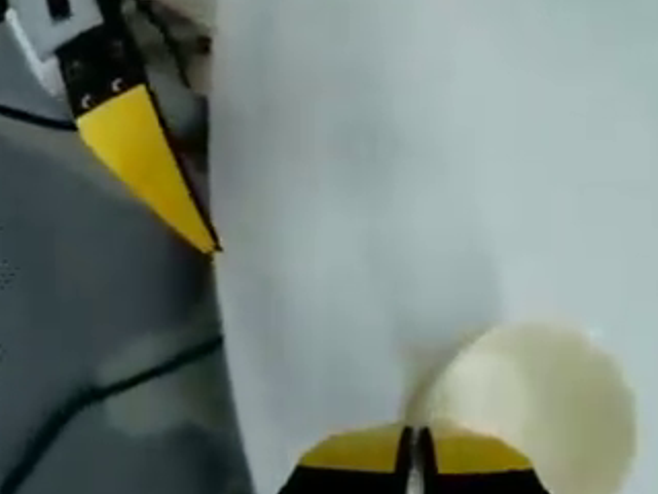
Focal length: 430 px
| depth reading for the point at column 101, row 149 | 97mm |
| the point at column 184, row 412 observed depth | 240mm |
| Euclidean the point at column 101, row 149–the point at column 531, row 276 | 217mm |
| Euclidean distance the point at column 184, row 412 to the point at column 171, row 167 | 187mm |
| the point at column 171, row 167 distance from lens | 103mm |
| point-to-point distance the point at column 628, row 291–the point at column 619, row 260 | 20mm |
